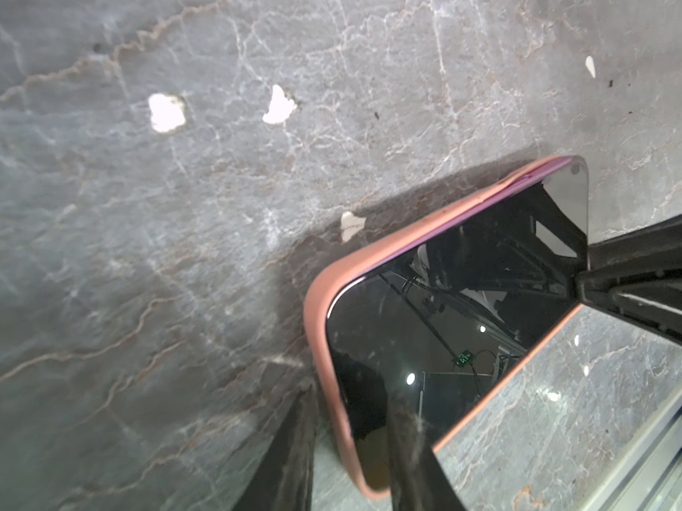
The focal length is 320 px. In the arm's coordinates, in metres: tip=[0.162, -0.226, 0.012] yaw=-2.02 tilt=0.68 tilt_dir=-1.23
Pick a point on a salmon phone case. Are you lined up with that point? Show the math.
Salmon phone case: pixel (317, 317)
Spot straight below the gripper: (343, 407)
Error right in the image ~ -0.010 m
Error up in the image ~ 0.027 m
Image right, in the arm's axes = (cos(yaw), sin(yaw)) = (cos(-2.02), sin(-2.02)) = (-0.434, -0.901)
Image up, in the arm's axes = (-sin(yaw), cos(yaw)) = (0.901, -0.434)
Move = error right * image right + error up * image up = -0.010 * (-0.434, -0.901) + 0.027 * (0.901, -0.434) = (0.029, -0.003) m
New position = tip + move = (0.162, -0.226) + (0.029, -0.003) = (0.191, -0.229) m
Distance to move = sqrt(0.029**2 + (-0.003)**2) = 0.029 m
Lined up (within 0.02 m)? 0.029 >= 0.02, so no
